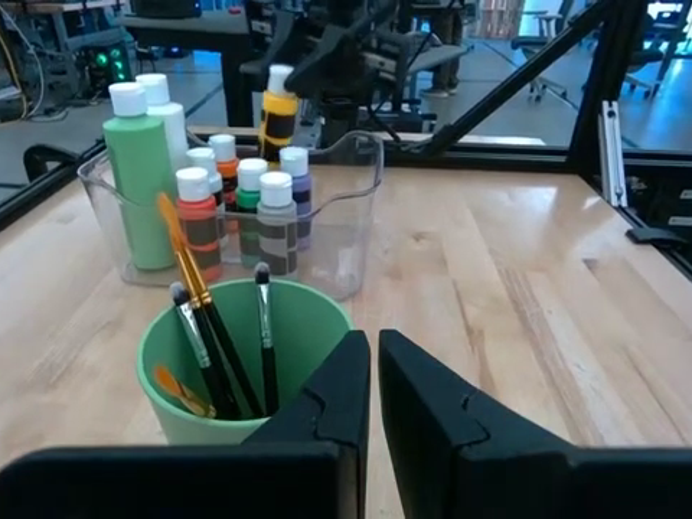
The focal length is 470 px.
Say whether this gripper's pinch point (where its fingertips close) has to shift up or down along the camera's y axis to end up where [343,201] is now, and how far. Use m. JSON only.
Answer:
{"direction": "up", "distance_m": 0.067}

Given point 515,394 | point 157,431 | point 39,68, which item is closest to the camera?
point 157,431

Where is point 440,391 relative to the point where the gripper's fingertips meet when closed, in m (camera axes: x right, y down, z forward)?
(0.010, 0.001, -0.036)

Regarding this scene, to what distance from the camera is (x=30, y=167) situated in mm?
654

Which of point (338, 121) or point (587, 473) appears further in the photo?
point (338, 121)

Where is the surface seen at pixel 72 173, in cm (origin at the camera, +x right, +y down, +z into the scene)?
(-38.5, -12.1, 63.9)

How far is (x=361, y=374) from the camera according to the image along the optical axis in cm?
8.1

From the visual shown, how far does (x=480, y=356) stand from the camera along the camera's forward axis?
1.196ft

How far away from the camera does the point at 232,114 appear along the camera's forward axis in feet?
3.863

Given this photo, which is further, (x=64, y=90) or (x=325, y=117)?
(x=64, y=90)

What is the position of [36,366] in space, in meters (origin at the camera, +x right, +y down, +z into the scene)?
(-0.231, 0.080, 0.335)

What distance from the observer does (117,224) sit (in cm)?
40.8

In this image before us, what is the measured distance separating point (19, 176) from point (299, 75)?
3046 mm

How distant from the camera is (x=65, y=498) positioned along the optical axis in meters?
0.035

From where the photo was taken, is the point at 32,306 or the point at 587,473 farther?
the point at 32,306

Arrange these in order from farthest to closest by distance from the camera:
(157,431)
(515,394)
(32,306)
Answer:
(32,306)
(515,394)
(157,431)

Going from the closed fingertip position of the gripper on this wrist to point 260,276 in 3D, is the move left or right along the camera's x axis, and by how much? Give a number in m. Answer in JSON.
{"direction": "left", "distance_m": 0.046}

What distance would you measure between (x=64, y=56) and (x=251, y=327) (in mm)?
4920

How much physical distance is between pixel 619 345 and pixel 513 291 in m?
0.095

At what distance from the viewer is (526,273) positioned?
0.470 meters

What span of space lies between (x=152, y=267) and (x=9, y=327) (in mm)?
123

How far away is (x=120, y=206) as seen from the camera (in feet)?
1.310

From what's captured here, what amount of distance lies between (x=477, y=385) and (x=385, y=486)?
0.108 meters

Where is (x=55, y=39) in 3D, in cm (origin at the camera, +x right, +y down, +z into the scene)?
(-260.2, -197.0, 405.2)

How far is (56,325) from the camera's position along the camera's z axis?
37.5 cm

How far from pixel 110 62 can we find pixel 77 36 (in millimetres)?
338

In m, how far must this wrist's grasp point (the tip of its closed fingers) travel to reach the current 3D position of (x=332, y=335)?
0.100
